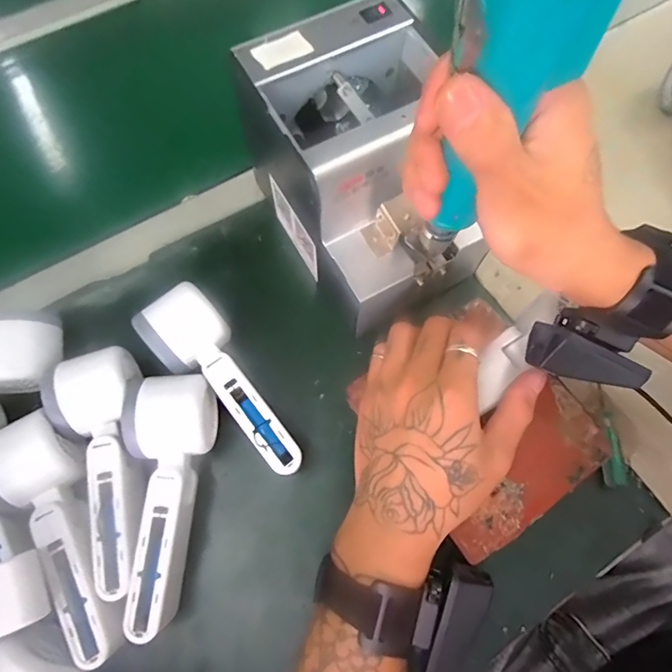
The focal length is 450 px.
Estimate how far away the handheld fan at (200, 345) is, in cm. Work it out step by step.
Edges: (158, 298), (299, 469)
Physical size ~ 16.8 cm
Size in the image = sqrt((299 - 158)**2 + (469 - 298)**2) = 222 px
Distance = focal length * physical size / size in the image = 450 * 16.8 / 222 = 34.1 cm
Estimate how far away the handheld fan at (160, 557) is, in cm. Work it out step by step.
Edges: (154, 376), (154, 637)
Physical size ~ 18.1 cm
Size in the image = 637 - 376 = 261 px
Distance = focal length * physical size / size in the image = 450 * 18.1 / 261 = 31.2 cm
